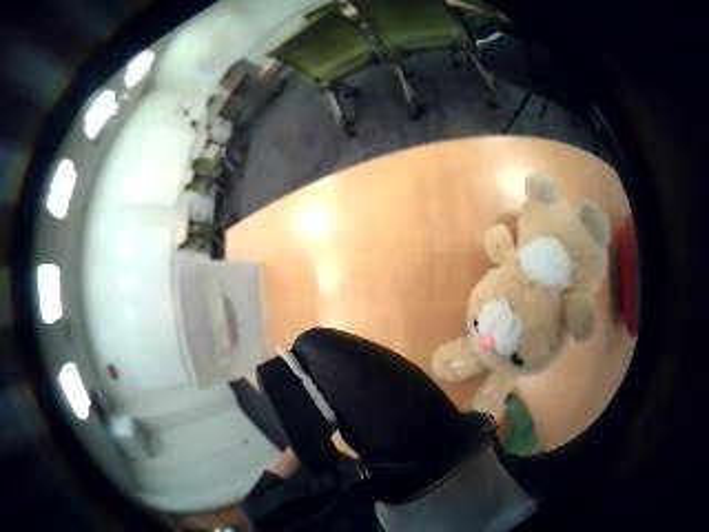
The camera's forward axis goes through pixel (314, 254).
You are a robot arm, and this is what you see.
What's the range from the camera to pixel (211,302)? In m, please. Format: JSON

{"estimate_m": 0.274}

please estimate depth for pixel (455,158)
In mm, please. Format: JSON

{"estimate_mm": 142}

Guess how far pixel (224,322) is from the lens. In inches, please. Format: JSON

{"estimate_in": 11.3}

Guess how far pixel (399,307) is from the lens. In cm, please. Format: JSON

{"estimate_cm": 18.1}

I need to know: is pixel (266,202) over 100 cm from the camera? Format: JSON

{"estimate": true}

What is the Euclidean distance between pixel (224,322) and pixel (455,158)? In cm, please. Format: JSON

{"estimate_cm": 43.2}

